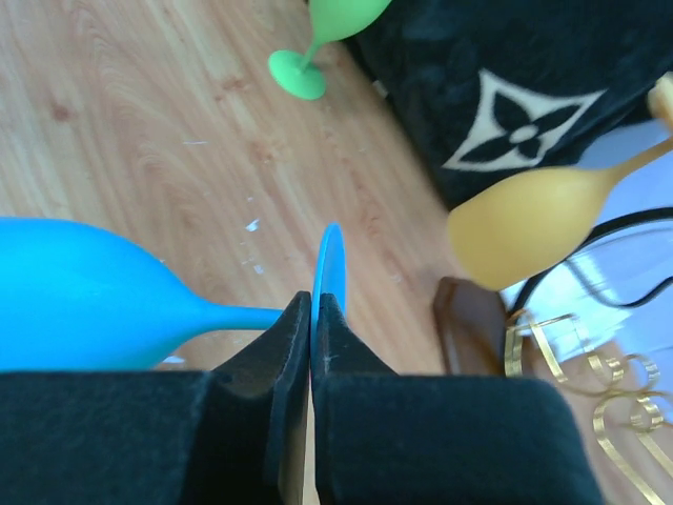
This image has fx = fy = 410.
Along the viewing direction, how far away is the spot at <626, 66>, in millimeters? about 413 mm
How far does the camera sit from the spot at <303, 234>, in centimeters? about 39.2 cm
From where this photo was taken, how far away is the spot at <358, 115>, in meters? about 0.517 m
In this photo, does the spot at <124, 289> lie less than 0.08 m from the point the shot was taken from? no
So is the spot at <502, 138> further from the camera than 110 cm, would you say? no
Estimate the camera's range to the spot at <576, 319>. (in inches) about 21.1 in
